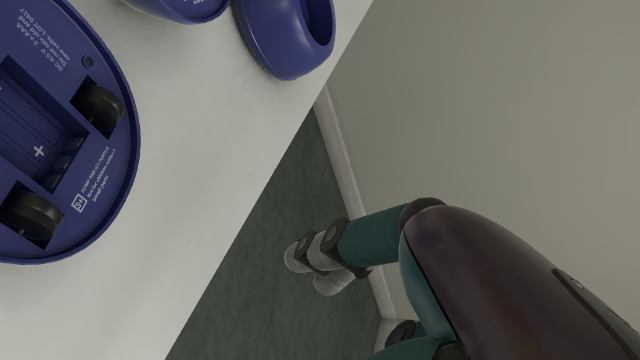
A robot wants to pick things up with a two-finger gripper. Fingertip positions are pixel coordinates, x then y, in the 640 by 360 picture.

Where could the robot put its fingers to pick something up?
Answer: [[6, 253], [55, 180]]

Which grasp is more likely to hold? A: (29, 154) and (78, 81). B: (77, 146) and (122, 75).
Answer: B

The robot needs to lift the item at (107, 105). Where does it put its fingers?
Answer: [[83, 136], [116, 82]]

